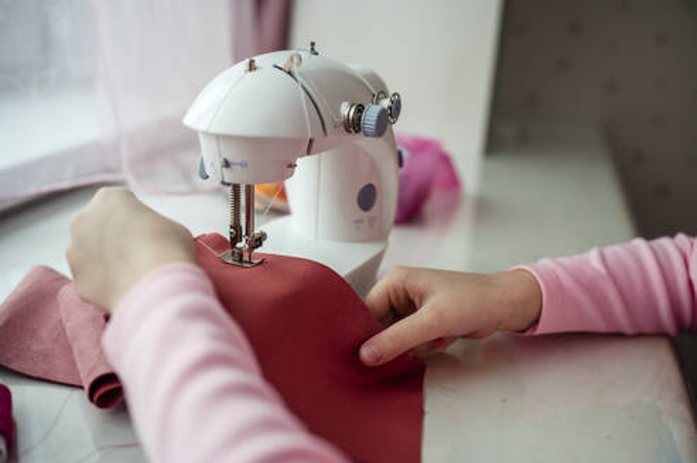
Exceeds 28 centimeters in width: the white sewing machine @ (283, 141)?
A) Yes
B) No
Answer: B
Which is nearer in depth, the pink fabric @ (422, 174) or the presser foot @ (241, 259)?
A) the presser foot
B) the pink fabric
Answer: A
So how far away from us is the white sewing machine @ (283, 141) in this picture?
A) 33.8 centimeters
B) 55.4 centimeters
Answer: B
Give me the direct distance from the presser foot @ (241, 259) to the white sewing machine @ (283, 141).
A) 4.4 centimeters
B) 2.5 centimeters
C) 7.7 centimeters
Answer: C
